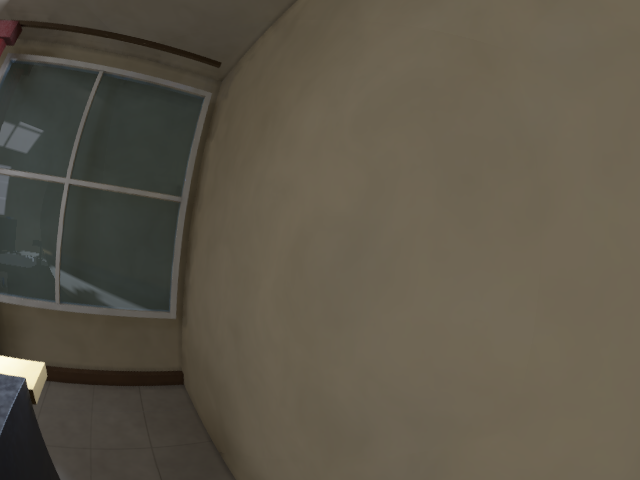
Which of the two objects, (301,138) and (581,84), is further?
(301,138)

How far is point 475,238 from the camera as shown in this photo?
47.7cm

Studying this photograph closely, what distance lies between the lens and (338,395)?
2.300ft

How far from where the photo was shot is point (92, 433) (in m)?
1.14

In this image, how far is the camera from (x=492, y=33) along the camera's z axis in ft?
1.43

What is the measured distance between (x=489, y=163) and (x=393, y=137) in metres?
0.27

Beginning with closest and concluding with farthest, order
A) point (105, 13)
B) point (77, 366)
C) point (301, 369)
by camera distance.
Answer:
point (301, 369) → point (105, 13) → point (77, 366)

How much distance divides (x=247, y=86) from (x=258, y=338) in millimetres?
1574

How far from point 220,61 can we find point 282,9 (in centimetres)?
89.6

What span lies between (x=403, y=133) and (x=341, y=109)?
0.956 ft

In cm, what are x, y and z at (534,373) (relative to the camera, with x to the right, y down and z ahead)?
(36.7, 22.8, 34.3)

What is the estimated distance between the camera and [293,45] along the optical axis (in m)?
1.21

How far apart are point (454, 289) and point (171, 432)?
212.8 centimetres

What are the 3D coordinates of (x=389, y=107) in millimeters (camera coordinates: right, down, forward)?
(186, -355, 680)

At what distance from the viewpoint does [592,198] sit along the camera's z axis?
300 mm

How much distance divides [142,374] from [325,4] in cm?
304.9

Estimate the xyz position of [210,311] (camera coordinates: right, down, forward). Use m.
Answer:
(-0.686, 0.448, 1.629)

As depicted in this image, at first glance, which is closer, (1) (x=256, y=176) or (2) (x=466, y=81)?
(2) (x=466, y=81)

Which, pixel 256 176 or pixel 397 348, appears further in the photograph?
pixel 256 176

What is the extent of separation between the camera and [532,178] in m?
0.39

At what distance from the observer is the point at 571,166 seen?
0.33 metres

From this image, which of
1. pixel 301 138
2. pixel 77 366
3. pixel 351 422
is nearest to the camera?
pixel 351 422

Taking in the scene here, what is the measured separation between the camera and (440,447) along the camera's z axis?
44.3cm
